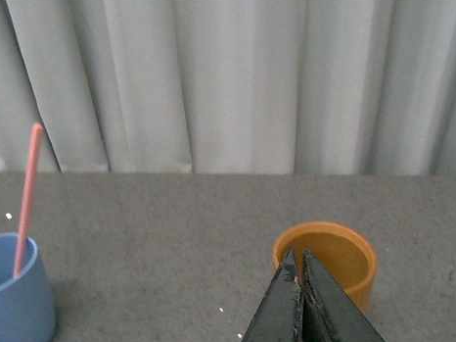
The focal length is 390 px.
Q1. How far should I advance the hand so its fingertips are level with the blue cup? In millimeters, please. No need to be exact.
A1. 149

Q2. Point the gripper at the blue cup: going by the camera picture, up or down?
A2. down

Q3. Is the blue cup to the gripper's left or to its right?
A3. left

